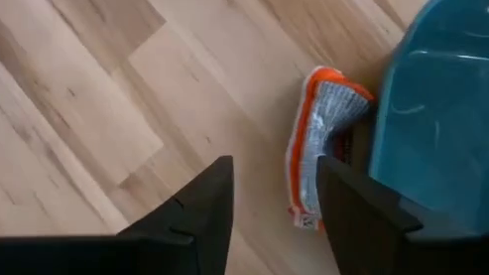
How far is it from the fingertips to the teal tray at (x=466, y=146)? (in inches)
It's 4.3 in.
